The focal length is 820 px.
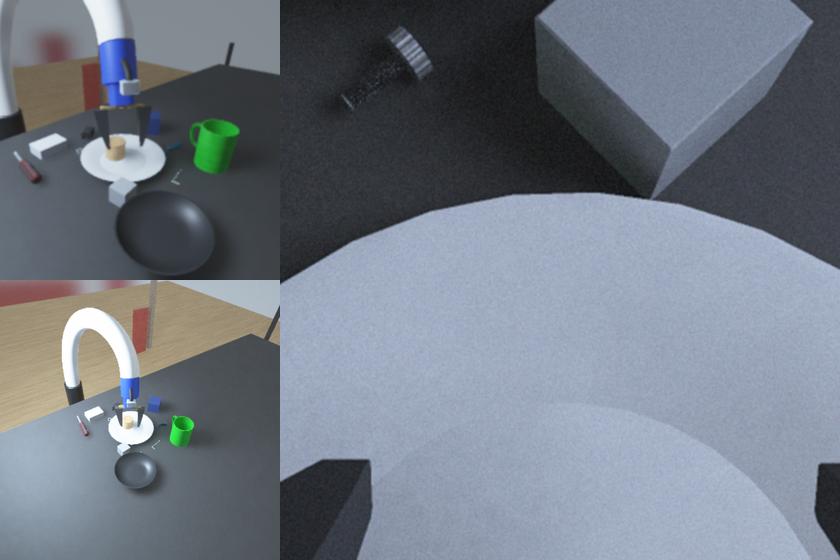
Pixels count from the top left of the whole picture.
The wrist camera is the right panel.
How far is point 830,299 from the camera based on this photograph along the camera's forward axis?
0.541 feet

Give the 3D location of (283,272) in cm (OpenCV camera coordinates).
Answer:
(-6.3, -0.2, 18.4)

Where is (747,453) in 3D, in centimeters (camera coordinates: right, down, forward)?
(3.9, 3.6, 17.2)

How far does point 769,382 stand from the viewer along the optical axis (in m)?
0.17

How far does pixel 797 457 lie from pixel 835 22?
0.10m

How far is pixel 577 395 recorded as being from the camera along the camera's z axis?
0.17 m

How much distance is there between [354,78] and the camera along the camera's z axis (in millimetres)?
192

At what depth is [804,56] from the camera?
19.3cm

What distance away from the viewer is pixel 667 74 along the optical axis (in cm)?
15.3

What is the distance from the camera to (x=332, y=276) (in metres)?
0.17

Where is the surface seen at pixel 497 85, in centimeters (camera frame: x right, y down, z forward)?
(-1.4, -4.5, 19.1)

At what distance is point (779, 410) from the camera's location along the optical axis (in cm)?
16.9

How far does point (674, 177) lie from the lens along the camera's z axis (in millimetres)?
184
